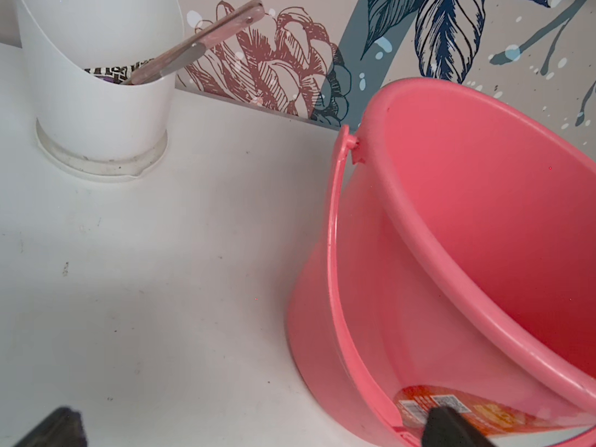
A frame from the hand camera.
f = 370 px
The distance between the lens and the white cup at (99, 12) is 31 cm.
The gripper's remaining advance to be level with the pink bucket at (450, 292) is 5 cm.
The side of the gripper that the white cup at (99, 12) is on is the left.
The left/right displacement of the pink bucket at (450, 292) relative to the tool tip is 7 cm to the right.
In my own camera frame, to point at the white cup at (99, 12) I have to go up.
